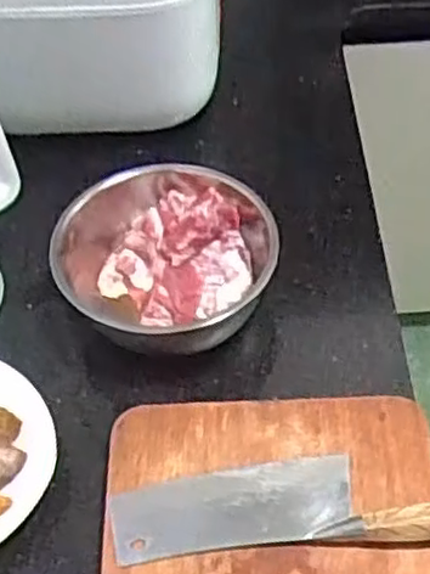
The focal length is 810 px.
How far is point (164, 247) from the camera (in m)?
0.701
